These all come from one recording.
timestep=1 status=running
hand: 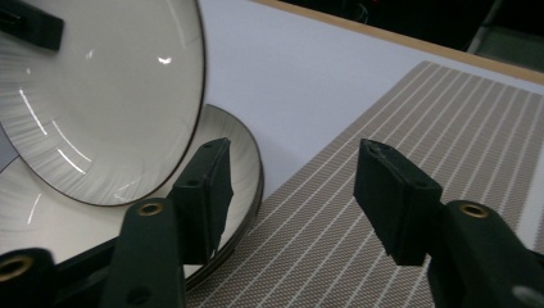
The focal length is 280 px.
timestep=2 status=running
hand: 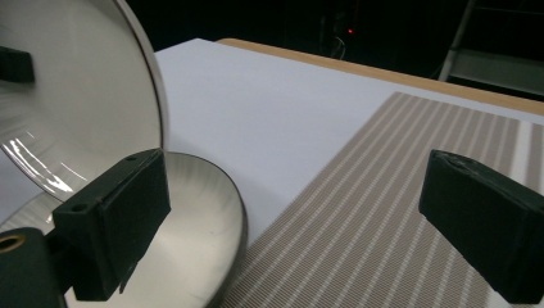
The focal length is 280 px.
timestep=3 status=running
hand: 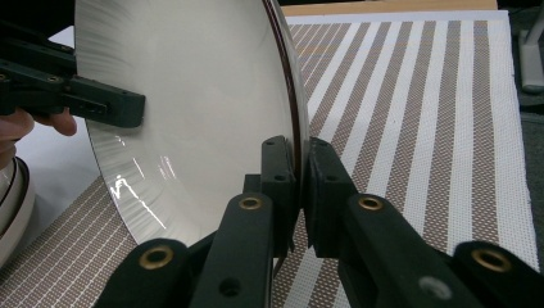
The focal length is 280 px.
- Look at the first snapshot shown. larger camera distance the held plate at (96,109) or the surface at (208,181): held plate at (96,109)
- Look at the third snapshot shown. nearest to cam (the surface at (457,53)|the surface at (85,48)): surface at (85,48)
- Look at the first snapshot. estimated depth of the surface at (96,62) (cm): 19.2
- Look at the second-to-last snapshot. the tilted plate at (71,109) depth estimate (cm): 21.6
